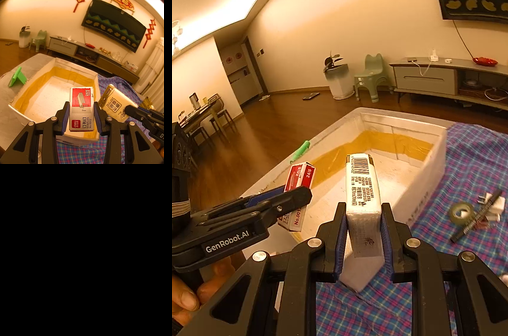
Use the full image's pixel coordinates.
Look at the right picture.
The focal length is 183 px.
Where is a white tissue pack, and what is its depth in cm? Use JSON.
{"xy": [363, 194], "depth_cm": 12.0}
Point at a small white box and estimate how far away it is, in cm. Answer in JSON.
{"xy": [496, 204], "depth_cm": 26.8}
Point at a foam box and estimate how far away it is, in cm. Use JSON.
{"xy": [434, 149], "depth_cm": 28.4}
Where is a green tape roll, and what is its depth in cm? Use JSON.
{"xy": [460, 212], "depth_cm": 29.6}
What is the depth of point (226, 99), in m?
3.202
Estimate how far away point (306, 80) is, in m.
3.190
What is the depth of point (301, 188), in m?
0.164
